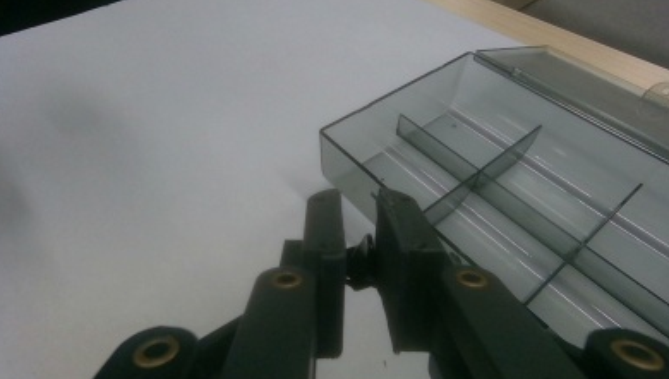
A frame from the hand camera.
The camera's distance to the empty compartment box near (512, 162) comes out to 0.23 metres.
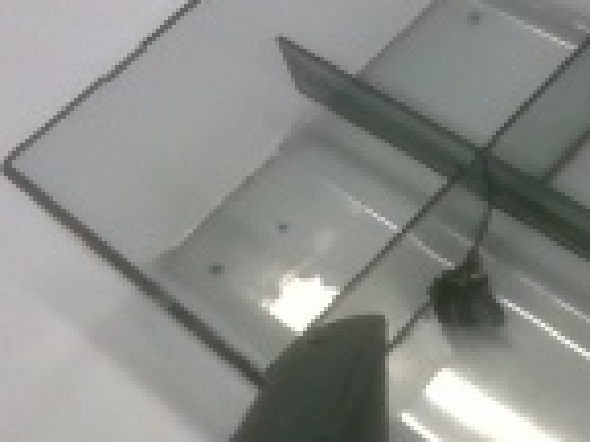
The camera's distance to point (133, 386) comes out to 0.20 metres.
